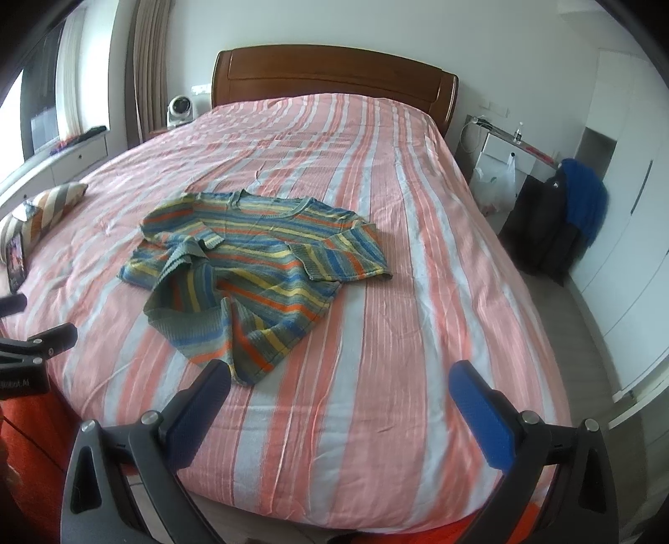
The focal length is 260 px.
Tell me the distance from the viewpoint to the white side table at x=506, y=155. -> 123.8 cm.
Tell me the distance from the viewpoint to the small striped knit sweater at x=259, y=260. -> 38.3 cm.
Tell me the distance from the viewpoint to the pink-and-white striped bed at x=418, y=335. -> 33.7 cm.
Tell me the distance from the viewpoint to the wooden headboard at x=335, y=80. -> 134.2 cm.
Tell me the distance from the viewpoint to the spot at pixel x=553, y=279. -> 151.7 cm.
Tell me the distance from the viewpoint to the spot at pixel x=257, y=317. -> 28.3 cm.
